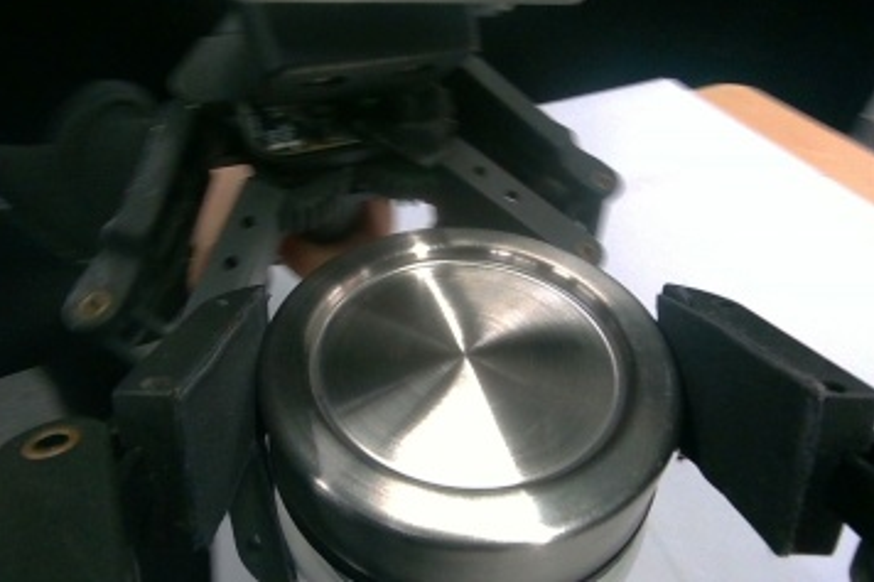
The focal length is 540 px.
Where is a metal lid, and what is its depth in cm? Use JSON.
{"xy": [467, 394], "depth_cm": 8.0}
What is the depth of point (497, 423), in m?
0.08
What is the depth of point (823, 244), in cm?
38.4
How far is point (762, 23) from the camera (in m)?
1.21
